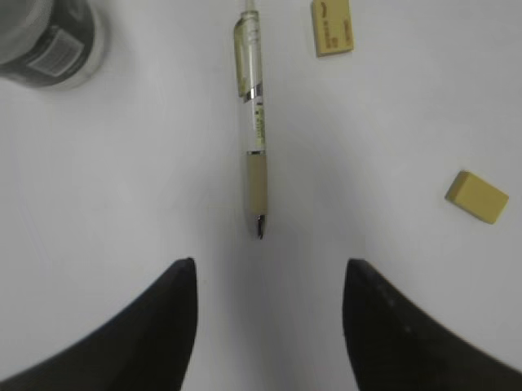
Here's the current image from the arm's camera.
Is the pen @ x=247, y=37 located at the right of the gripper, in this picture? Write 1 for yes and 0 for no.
0
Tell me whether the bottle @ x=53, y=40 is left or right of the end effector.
Left
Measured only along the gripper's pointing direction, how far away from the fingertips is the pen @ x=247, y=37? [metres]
About 0.151 m
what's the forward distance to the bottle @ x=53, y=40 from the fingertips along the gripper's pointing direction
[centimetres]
About 8.2 cm
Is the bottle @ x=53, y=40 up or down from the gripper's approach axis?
Up
